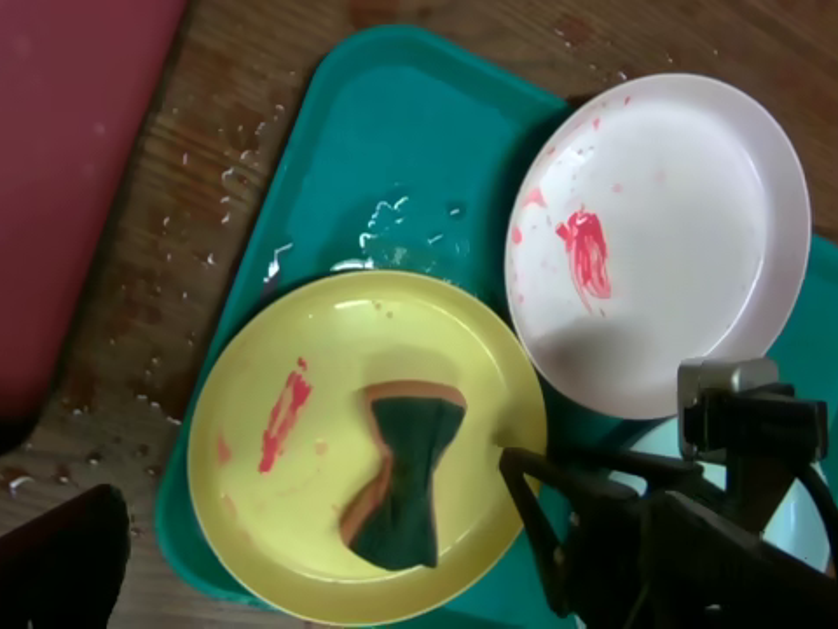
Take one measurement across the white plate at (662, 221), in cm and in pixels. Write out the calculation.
Actual size: about 17.8 cm
Edges: (518, 333), (791, 151)
Apparent size = sqrt((791 - 518)^2 + (333 - 151)^2) = 328 px
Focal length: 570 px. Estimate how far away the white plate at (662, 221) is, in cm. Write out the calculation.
Distance = focal length * actual size / apparent size = 570 * 17.8 / 328 = 30.9 cm
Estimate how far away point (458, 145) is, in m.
0.30
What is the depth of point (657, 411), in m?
0.33
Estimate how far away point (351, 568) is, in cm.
31.1
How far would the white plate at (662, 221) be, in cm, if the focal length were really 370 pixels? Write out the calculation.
Distance = focal length * actual size / apparent size = 370 * 17.8 / 328 = 20.1 cm
